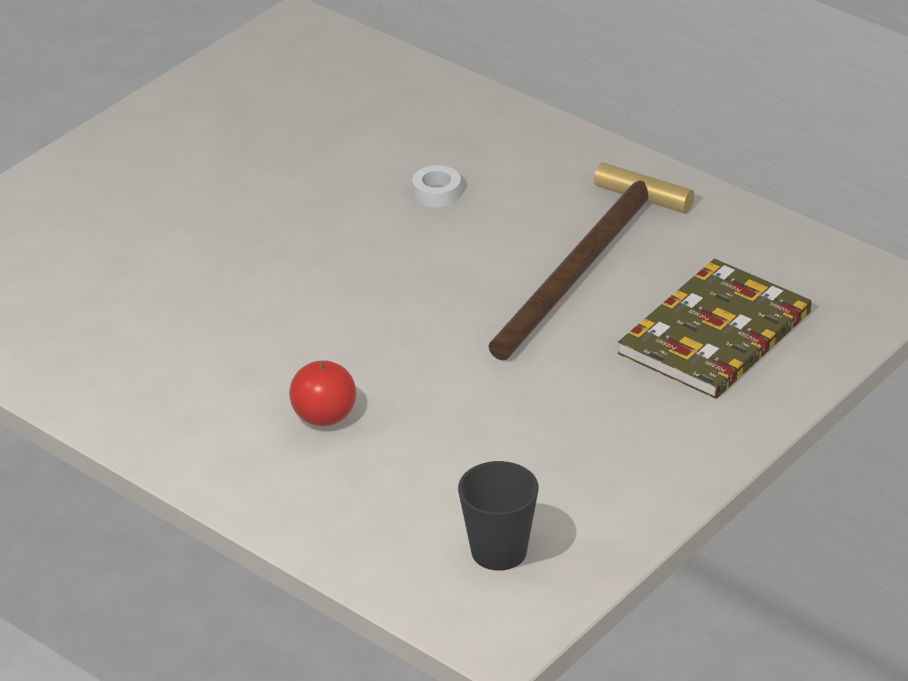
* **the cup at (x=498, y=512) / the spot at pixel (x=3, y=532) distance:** 4ft.
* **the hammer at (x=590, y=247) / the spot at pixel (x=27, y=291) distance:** 2ft.
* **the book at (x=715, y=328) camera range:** 9ft.
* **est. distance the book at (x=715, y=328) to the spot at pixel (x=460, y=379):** 1ft.
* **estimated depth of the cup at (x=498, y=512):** 8ft.
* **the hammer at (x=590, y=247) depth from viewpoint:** 10ft.
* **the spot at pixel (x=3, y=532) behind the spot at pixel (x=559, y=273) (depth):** 3ft.
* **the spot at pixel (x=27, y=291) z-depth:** 10ft.
